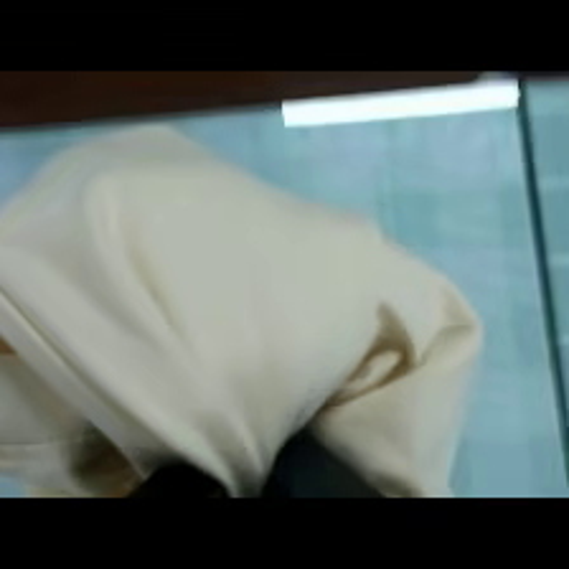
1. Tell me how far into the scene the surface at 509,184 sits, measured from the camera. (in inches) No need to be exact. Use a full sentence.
The range from the camera to the surface at 509,184 is 16 in.
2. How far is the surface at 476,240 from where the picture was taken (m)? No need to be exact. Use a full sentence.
Measured from the camera, the surface at 476,240 is 0.39 m away.
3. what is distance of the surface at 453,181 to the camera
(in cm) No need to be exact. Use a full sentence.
Seen from the camera, the surface at 453,181 lies at a depth of 39 cm.
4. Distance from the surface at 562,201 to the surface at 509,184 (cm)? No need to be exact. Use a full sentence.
In the real scene, the surface at 509,184 and the surface at 562,201 are separated by 4 cm, point to point.
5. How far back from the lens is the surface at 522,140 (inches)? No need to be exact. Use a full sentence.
From the lens, the surface at 522,140 is about 16 in away.
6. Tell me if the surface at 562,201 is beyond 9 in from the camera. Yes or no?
yes
